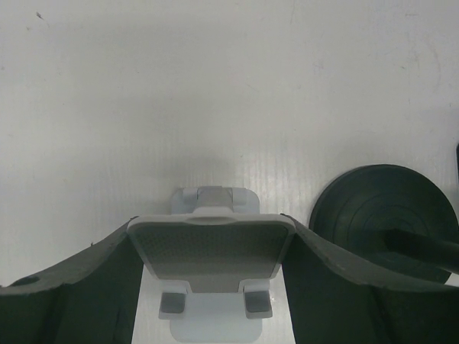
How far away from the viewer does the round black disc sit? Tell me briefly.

The round black disc sits about 22.3 centimeters away.

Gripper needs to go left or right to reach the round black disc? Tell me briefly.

Confirmed: right.

